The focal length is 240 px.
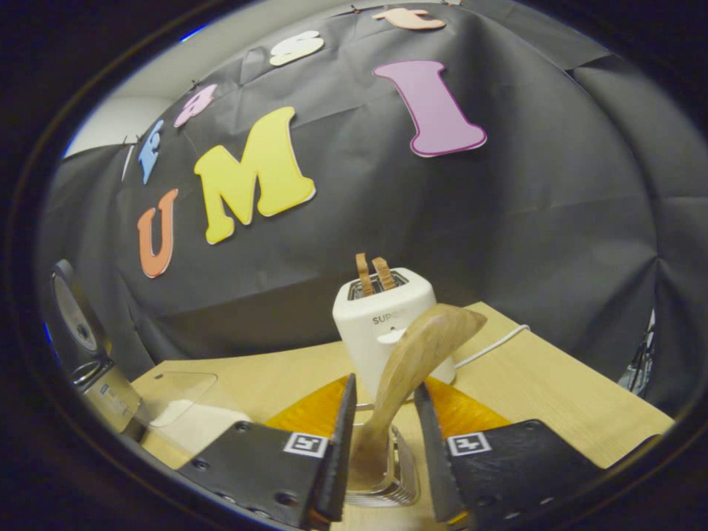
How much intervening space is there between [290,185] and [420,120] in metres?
0.324

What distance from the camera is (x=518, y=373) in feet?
0.731

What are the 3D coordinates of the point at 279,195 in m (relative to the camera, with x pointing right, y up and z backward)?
(-0.173, 0.185, -0.525)

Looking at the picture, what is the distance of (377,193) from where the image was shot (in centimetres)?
47.6

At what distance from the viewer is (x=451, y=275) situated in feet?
1.628

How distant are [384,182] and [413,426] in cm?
47.2

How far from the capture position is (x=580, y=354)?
37.0 centimetres

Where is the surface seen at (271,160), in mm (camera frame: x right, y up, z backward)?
(-204, 291, -518)

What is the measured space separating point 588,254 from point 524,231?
0.568 ft

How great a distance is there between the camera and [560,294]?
394 mm

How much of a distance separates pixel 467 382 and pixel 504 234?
0.353 meters

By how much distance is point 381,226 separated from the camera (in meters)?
0.493

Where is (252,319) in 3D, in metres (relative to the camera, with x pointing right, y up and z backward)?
(-0.277, -0.157, -0.601)

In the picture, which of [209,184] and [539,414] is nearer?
[539,414]

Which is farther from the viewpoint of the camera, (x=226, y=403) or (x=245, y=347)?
(x=245, y=347)

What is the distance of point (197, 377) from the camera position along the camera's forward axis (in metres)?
0.493

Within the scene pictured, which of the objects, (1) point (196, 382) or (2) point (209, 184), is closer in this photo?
(1) point (196, 382)

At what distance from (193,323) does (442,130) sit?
3.022 feet

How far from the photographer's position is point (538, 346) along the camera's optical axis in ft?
0.842

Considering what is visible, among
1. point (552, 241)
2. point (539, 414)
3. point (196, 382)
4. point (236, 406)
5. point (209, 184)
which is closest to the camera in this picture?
point (539, 414)

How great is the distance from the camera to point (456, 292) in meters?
0.505

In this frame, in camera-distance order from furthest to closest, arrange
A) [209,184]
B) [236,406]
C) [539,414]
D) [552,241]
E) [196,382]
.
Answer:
[209,184] → [196,382] → [552,241] → [236,406] → [539,414]

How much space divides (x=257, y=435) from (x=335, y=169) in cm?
52.1
